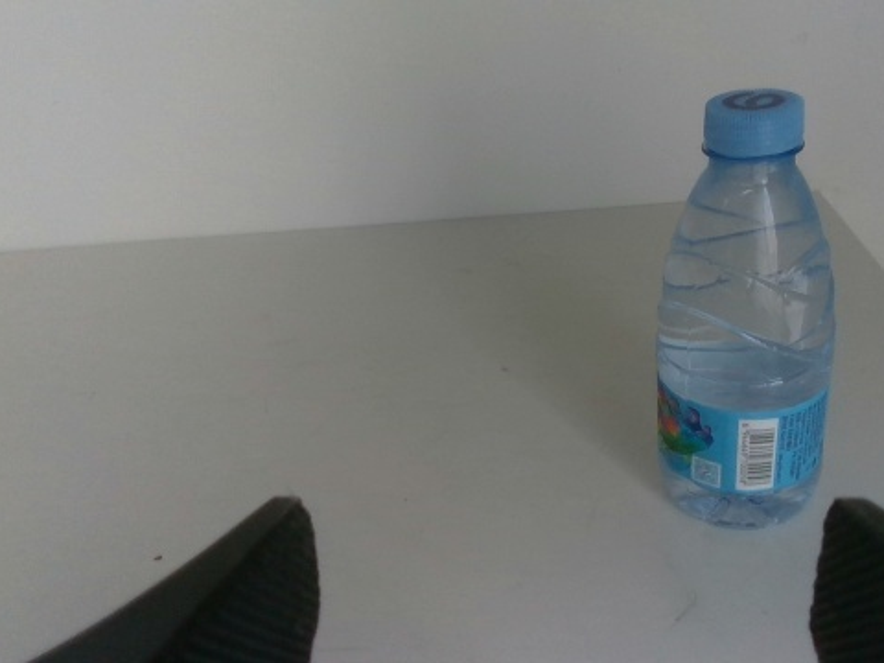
Query: Work out how long the bottle @ 748,314 is.
Result: Approximately 17.0cm
Query: please estimate depth for the bottle @ 748,314
Result: Approximately 29.5cm
Query: how wide the blue cap @ 752,116 is?
Result: Approximately 3.0cm
Query: How wide is the bottle @ 748,314 from the gripper's point of view?
Result: Approximately 6.2cm
Query: From this vantage point, how far off is the blue cap @ 752,116?
Result: Approximately 26.4cm
